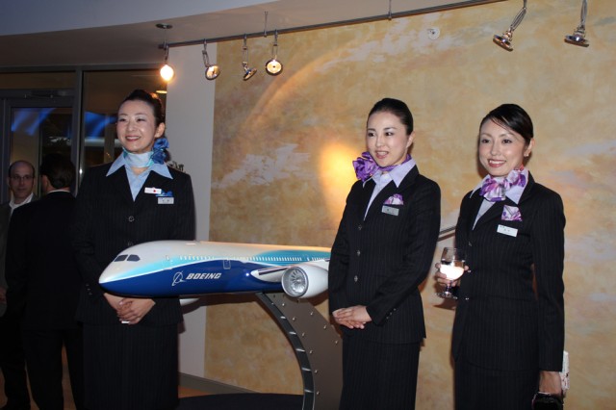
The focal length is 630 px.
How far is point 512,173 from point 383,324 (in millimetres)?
769

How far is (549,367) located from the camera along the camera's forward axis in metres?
2.20

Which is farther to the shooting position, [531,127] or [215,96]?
[215,96]

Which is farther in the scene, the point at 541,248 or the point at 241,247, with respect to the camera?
the point at 241,247

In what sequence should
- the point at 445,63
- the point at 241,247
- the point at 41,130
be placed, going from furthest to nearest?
the point at 41,130 → the point at 445,63 → the point at 241,247

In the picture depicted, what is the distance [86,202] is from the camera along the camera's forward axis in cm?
271

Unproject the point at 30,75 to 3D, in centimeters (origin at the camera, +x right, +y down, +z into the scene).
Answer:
(-307, -143, 702)

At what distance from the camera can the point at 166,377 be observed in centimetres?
266

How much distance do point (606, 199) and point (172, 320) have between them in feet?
7.65

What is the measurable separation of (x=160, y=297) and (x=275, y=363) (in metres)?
2.15

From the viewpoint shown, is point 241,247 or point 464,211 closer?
point 464,211

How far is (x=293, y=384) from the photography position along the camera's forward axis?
4609 millimetres

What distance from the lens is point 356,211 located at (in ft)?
8.87

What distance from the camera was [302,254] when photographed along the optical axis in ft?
11.4

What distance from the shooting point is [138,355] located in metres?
2.60

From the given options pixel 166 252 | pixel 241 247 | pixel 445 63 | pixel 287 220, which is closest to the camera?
pixel 166 252

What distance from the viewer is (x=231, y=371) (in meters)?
4.90

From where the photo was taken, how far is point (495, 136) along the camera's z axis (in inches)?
97.6

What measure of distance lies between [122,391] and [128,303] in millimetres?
350

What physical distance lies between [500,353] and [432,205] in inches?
24.6

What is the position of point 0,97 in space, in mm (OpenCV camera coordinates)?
(-3529, -1232, 7277)

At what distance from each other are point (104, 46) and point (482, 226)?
4.30 meters

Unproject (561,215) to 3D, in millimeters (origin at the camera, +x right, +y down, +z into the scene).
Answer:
(917, 37, 2293)
